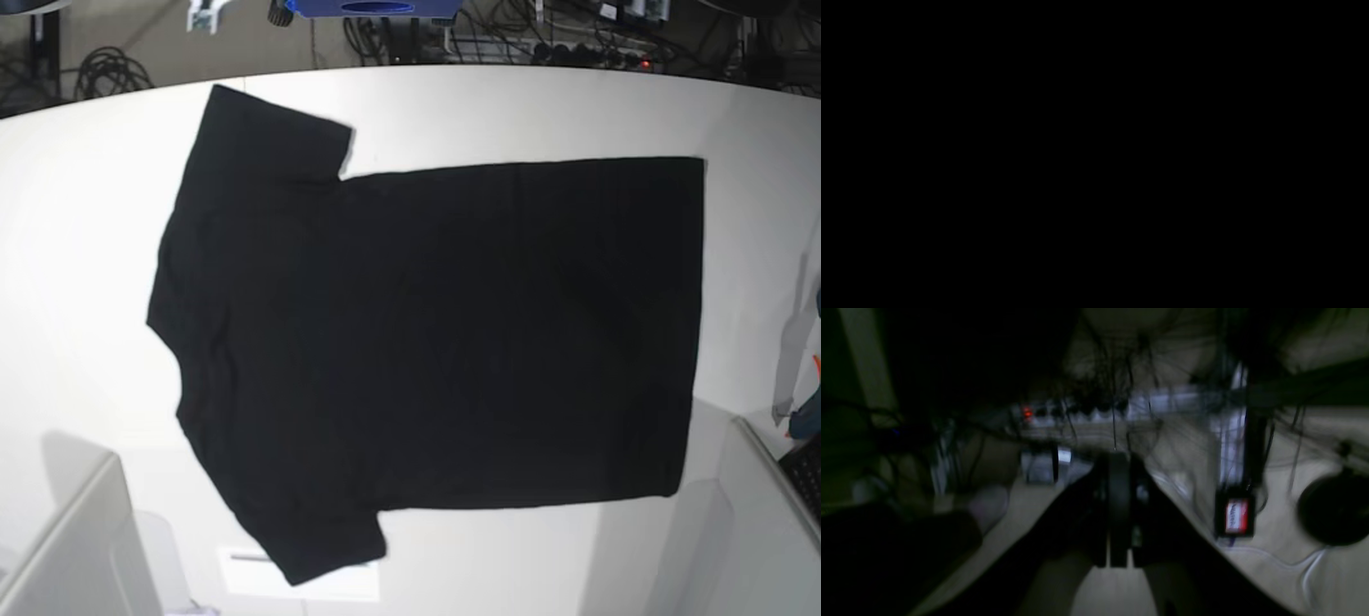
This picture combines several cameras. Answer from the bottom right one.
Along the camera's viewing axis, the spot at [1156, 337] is 15.9 inches out.
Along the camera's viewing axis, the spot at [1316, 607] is 17.5 inches out.
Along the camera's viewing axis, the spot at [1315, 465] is 15.9 inches out.
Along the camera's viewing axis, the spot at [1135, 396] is 16.8 inches out.
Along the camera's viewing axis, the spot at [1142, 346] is 16.1 inches out.
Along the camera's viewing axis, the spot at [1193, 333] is 15.4 inches out.
